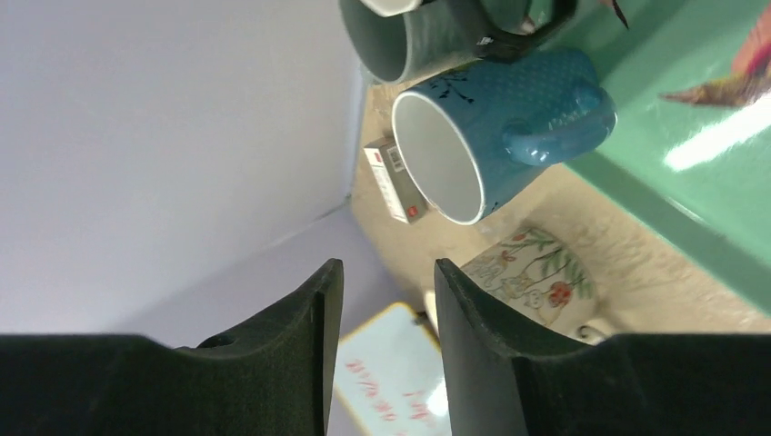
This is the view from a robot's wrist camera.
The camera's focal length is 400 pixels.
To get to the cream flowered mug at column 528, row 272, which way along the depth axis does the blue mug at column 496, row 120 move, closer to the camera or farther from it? farther
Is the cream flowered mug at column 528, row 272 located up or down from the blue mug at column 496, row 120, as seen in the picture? down
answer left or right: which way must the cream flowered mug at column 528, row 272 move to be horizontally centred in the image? left
